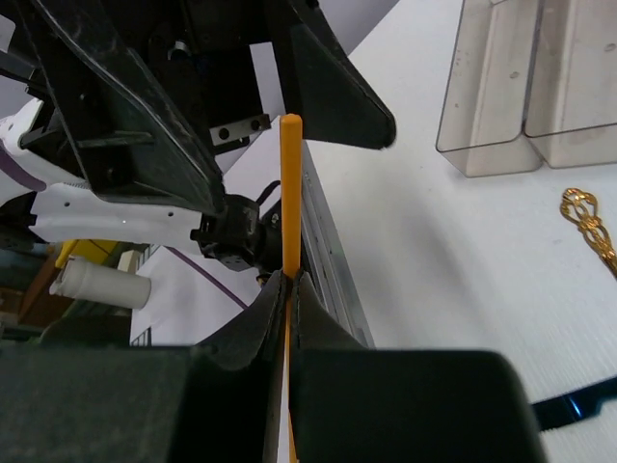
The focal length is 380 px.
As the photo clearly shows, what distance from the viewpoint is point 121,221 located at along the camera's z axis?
44.3 cm

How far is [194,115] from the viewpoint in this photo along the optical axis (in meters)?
0.180

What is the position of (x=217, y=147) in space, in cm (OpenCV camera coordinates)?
(-4.8, -4.8, 19.9)

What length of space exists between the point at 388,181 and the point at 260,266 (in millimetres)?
205

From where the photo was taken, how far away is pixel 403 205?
44.6cm

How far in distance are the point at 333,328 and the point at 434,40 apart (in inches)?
20.41

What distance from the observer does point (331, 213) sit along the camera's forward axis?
0.537m

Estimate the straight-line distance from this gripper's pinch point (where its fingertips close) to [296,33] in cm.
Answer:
11.2

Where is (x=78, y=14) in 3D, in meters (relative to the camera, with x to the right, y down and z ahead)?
(-0.078, -0.075, 0.126)

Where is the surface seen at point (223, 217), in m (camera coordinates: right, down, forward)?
(-0.104, -0.024, 0.461)

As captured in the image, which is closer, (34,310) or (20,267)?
(34,310)

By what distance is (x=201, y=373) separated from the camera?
0.037 metres

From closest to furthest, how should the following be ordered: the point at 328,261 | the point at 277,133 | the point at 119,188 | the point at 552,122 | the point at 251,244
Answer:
the point at 119,188 < the point at 552,122 < the point at 251,244 < the point at 328,261 < the point at 277,133

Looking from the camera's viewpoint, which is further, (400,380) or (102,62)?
(102,62)

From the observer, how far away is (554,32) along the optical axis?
353 mm

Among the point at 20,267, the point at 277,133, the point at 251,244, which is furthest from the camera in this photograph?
the point at 20,267

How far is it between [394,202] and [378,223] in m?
0.032

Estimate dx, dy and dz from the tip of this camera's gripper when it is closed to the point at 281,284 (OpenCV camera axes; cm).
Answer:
(-0.3, -0.1, -2.4)

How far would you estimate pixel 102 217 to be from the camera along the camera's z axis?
1.441ft

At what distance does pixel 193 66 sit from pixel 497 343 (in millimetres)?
313

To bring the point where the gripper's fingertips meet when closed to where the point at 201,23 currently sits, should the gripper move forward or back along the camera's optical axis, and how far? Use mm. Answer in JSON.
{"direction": "forward", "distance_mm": 25}

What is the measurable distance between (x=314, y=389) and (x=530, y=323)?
338 mm

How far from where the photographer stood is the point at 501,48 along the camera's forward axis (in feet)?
1.352

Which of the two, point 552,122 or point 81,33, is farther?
point 552,122

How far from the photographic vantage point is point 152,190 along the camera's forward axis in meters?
0.148

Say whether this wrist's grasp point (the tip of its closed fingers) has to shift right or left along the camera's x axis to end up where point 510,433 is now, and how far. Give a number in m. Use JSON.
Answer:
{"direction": "right", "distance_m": 0.022}

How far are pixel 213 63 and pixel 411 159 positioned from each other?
31.9cm
